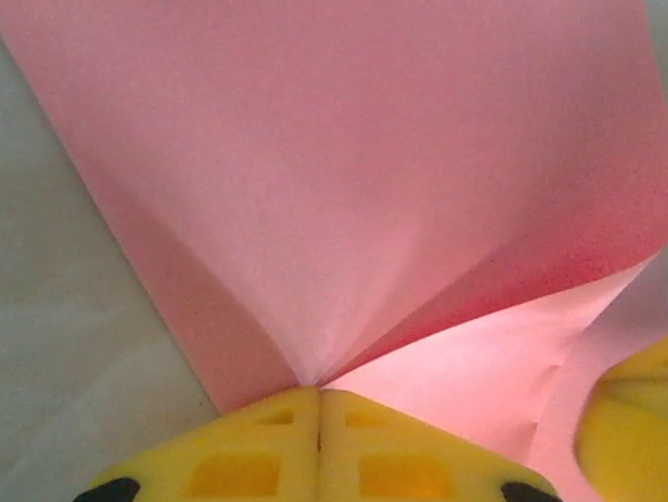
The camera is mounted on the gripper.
(1) To point the jaws dead-on at the pink sheet at (345, 79), how much should they move horizontally and vertically in the gripper frame?
Solution: Right 0.1 inches; up 2.1 inches
(2) How much more must the gripper move forward for its fingers to be level with the pink sheet at (345, 79)?
Solution: 0.4 inches
